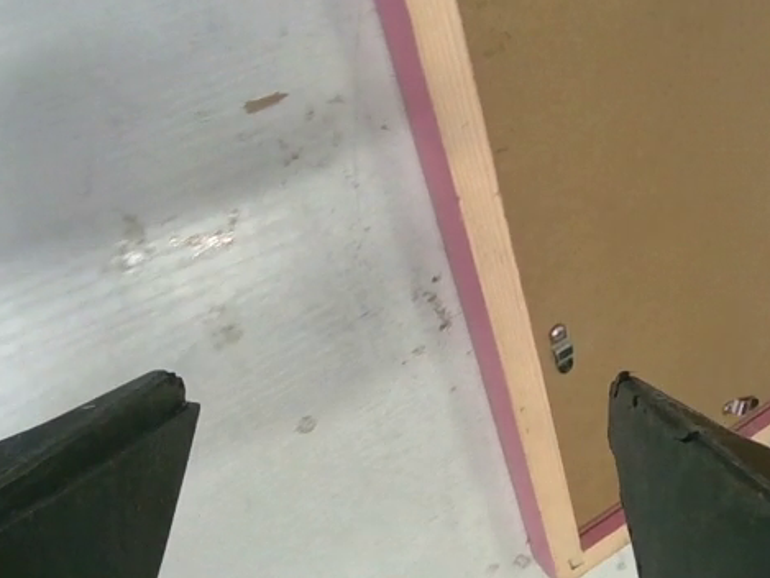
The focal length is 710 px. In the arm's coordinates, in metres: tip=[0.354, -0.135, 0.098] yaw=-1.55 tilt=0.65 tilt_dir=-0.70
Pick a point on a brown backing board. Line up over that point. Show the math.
Brown backing board: pixel (749, 61)
Spot straight below the gripper: (280, 262)
Gap right in the picture ≈ 0.188 m
Gap up in the picture ≈ 0.053 m
Picture right, in the arm's axes = (cos(yaw), sin(yaw)) = (cos(-1.55), sin(-1.55)) = (0.021, -1.000)
Picture up, in the arm's axes = (-sin(yaw), cos(yaw)) = (1.000, 0.021)
Move = gap right · picture right + gap up · picture up = 0.188 · (0.021, -1.000) + 0.053 · (1.000, 0.021) = (0.057, -0.187) m
Target = tip + move = (0.354, -0.135) + (0.057, -0.187) = (0.411, -0.322) m
Length of the move = √(0.057² + (-0.187)²) = 0.195 m
Lined up before the move (within 0.02 m)? 0.195 ≥ 0.02, so no
